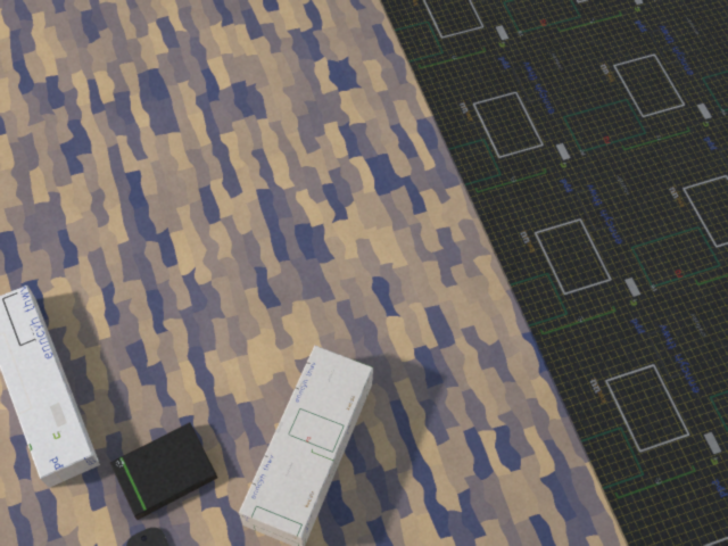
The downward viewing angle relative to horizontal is 63°.
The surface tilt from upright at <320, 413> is 90°.
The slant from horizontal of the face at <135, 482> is 0°.
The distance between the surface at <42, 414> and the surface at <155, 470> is 8.2 cm.
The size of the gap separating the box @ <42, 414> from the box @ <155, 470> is 0.8 cm.
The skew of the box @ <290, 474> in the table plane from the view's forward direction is 19°.
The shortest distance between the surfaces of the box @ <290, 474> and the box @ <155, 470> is 2.8 cm.
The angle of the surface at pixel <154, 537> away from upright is 90°.
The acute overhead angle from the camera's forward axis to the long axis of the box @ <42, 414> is 29°.
